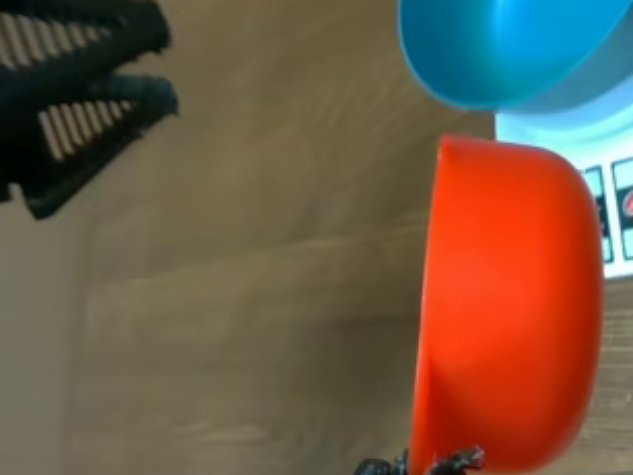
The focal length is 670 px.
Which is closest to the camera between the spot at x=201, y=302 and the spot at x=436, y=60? spot at x=436, y=60
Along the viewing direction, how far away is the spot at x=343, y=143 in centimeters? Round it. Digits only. 59
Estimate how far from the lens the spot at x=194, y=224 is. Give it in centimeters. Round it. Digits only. 77
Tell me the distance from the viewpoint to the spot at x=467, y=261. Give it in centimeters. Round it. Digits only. 10
